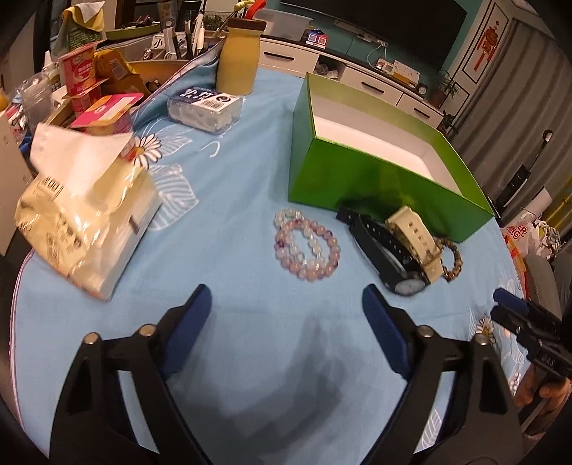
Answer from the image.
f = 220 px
In this image, the depth of the surface at column 374, row 218 is roughly 22.0 cm.
The camera depth at the surface at column 415, row 78 is 156.1 cm.
Taking depth into account, the surface at column 369, row 339 and the surface at column 445, row 282 are 13.6 cm apart.
The straight-line distance between the surface at column 415, row 78 and the surface at column 462, row 231 is 228.9 cm.
The distance of the surface at column 374, row 218 from the surface at column 397, row 311 is about 14.7 cm.
Looking through the camera, the surface at column 369, row 339 is about 14.8 cm away.
The surface at column 462, row 231 sits 22.9 cm from the camera.
